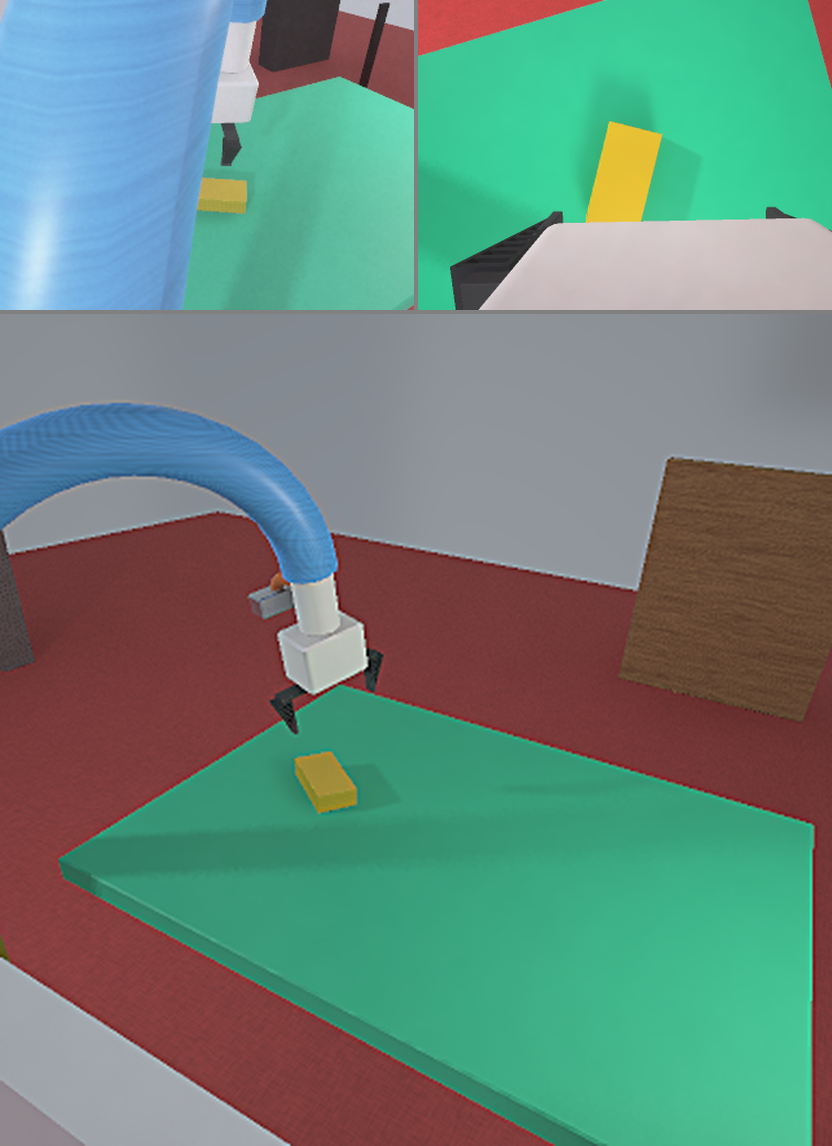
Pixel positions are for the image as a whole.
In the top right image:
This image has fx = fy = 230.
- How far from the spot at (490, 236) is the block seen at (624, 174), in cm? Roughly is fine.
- ~14 cm
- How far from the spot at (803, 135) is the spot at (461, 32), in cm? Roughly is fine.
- ~129 cm
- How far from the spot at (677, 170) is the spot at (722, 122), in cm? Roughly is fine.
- ~7 cm
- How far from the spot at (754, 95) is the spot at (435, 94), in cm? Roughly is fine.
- ~31 cm
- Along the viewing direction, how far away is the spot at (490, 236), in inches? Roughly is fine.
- ~9 in
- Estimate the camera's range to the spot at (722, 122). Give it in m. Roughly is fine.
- ~0.24 m
